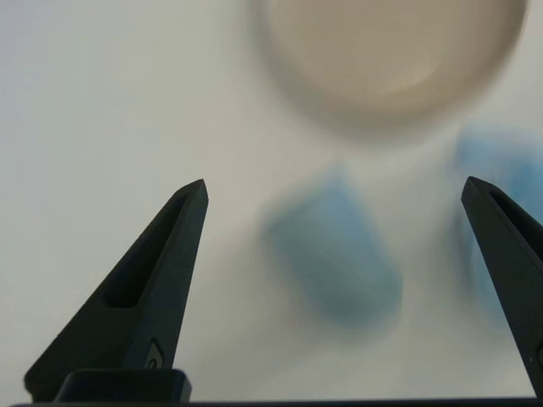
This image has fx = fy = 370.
Q1. Tell me the distance from the viewpoint to pixel (219, 239).
1. 522mm
2. 305mm
A1. 2

Q2. Estimate, in the real 3D scene, the distance from pixel (488, 172) to pixel (25, 44).
1. 392mm
2. 262mm
A2. 1

Q3. Based on this photo, what's the distance between pixel (219, 239) and pixel (469, 319)?
1. 1024mm
2. 2206mm
3. 221mm
4. 476mm
A3. 3

